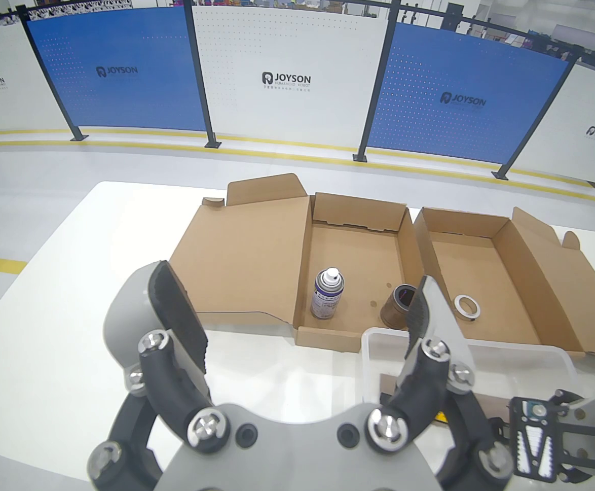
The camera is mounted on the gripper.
Distance of the spray can at (x=327, y=294) from the lens?
[A] 354 mm
[B] 198 mm
A
Where along the depth axis is the brown cylinder at (x=398, y=305), counting from the camera?
[A] 195 mm
[B] 693 mm
[C] 1307 mm
[D] 368 mm
D
What is the distance between the point at (x=137, y=153) and the brown cylinder at (x=398, y=305), measured point to point?
[A] 2782 mm
[B] 4844 mm
A
In terms of distance to the camera, which is greater: the point at (x=166, y=384) or the point at (x=525, y=71)?
[A] the point at (x=166, y=384)
[B] the point at (x=525, y=71)
B
How far are the point at (x=166, y=384) and the spray can at (x=327, y=294) from each other?
[A] 211 mm
[B] 300 mm
B
How far back from the lens is the point at (x=288, y=303)?
[A] 793 mm
[B] 3724 mm
[C] 1719 mm
[D] 366 mm
D
Work out how far the point at (x=417, y=79) is from the camera's viewpoint.
[A] 8436 mm
[B] 1982 mm
[C] 4089 mm
[D] 17405 mm
B
Work out how far the point at (x=137, y=153) is from the camera's viewpoint.
[A] 1070 mm
[B] 2340 mm
B
